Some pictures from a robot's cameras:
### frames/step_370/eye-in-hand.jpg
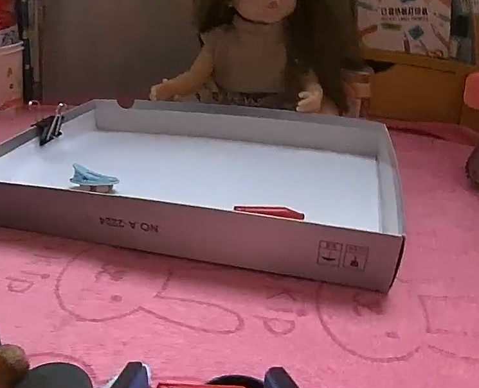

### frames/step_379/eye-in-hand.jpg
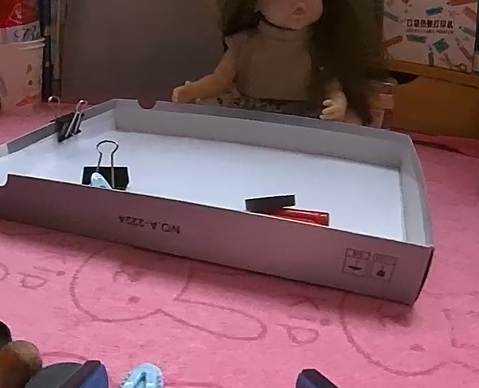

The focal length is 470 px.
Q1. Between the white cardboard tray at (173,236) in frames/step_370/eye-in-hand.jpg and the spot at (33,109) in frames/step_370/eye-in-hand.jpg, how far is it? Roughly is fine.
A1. 434 millimeters.

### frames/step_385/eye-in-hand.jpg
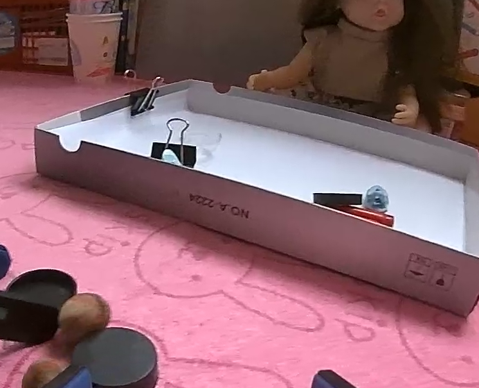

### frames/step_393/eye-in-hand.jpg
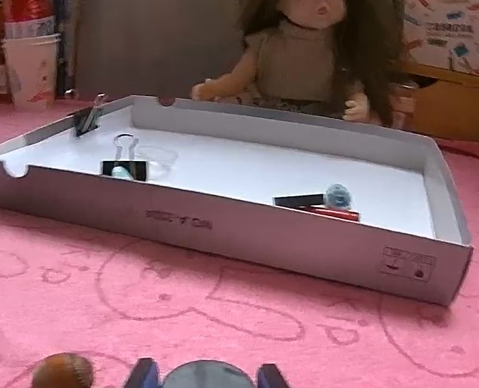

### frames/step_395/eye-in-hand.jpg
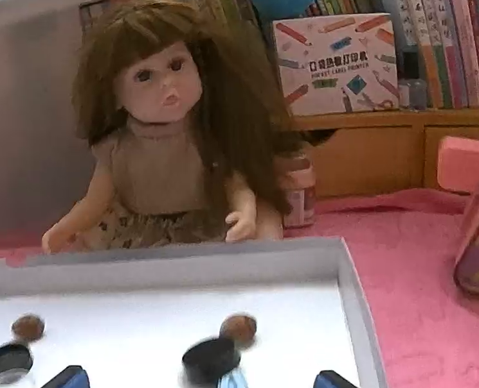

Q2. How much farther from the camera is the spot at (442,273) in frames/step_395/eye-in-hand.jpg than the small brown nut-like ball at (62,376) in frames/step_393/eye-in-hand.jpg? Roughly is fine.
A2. 203 millimeters.

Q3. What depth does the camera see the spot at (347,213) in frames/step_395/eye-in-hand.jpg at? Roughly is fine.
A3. 462 millimeters.

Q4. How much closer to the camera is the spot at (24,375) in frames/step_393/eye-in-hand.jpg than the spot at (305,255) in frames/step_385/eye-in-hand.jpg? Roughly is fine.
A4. 96 millimeters.

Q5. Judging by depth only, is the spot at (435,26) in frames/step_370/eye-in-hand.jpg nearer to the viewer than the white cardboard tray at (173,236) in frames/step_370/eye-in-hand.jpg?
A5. No.

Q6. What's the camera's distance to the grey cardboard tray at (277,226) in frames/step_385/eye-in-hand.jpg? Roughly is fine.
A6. 258 millimeters.

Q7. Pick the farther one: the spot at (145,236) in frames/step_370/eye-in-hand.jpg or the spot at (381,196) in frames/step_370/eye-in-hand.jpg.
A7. The spot at (381,196) in frames/step_370/eye-in-hand.jpg.

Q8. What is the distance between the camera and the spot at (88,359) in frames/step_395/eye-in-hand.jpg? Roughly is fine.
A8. 286 millimeters.

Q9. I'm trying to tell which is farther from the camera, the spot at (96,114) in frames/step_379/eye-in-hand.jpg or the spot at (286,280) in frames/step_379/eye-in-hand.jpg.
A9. The spot at (96,114) in frames/step_379/eye-in-hand.jpg.

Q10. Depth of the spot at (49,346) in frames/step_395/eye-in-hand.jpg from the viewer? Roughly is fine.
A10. 300 millimeters.

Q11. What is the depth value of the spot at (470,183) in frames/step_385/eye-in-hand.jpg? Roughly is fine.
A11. 382 millimeters.

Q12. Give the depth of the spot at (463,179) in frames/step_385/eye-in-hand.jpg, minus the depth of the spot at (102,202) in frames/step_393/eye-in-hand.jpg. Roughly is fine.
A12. 149 millimeters.

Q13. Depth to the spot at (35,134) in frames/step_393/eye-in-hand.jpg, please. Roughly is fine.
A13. 342 millimeters.

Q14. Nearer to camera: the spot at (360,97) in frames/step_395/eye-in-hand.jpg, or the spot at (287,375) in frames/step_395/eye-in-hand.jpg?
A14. The spot at (287,375) in frames/step_395/eye-in-hand.jpg.

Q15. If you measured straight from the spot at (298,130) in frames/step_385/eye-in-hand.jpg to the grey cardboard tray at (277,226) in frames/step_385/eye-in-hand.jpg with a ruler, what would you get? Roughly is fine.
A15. 227 millimeters.

